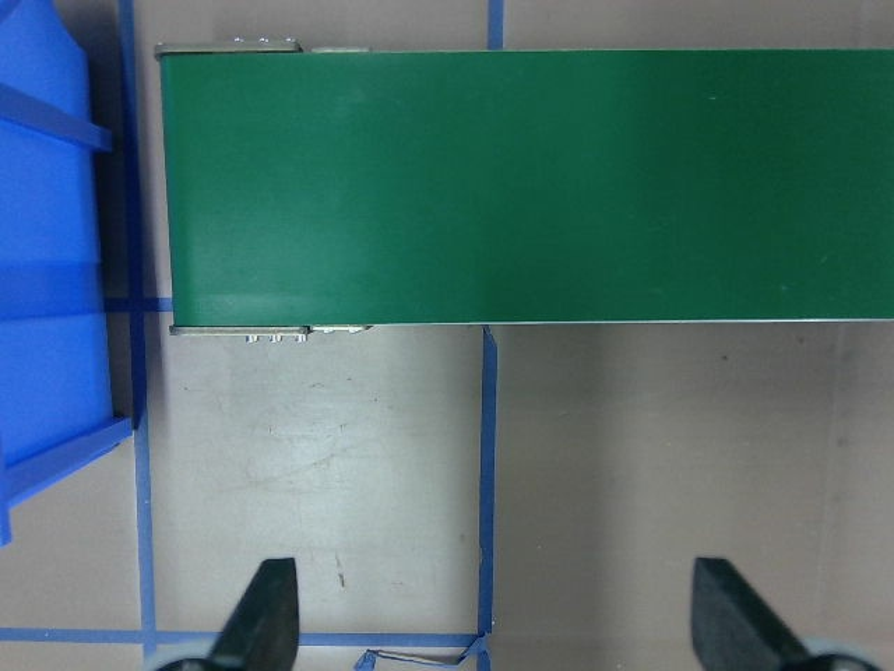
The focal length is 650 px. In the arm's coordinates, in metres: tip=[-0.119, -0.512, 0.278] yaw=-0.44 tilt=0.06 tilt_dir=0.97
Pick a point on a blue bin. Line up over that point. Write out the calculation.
Blue bin: pixel (57, 422)
Spot straight below the gripper: (468, 397)
Error right in the image: about -0.243 m
Error up in the image: about 0.002 m
Image right, in the arm's axes = (cos(yaw), sin(yaw)) = (cos(-0.44), sin(-0.44)) = (0.905, -0.426)
Image up, in the arm's axes = (-sin(yaw), cos(yaw)) = (0.426, 0.905)
Move = error right * image right + error up * image up = -0.243 * (0.905, -0.426) + 0.002 * (0.426, 0.905) = (-0.219, 0.105) m
Target = tip + move = (-0.119, -0.512) + (-0.219, 0.105) = (-0.338, -0.407) m
Distance to move = sqrt((-0.219)^2 + 0.105^2) = 0.243 m
Lined up already (within 0.02 m)? 0.243 >= 0.02, so no
